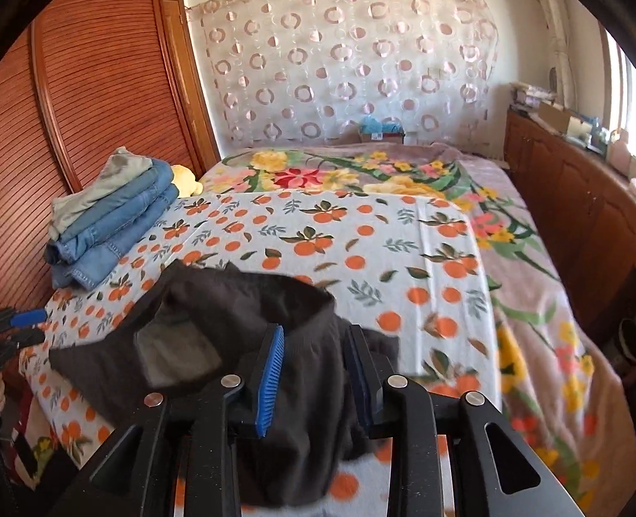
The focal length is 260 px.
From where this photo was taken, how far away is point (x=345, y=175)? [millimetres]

1014 millimetres

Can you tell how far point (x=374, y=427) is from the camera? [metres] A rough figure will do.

0.06 metres

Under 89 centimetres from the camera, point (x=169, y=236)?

yes

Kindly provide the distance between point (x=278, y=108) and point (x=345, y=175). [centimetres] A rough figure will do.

123 centimetres

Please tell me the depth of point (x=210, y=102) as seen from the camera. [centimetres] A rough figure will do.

181 centimetres

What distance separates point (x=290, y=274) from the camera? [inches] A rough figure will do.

11 inches

